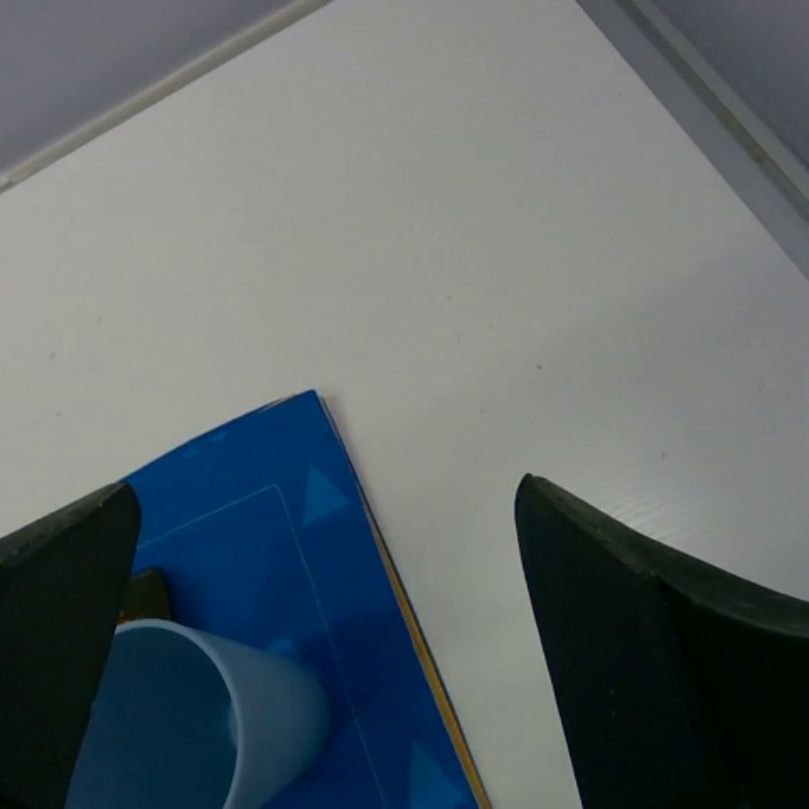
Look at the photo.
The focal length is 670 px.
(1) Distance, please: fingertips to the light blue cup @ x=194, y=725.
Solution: 22 cm
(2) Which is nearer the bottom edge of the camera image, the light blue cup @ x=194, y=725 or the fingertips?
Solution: the light blue cup @ x=194, y=725
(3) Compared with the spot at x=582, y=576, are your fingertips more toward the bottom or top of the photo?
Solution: top
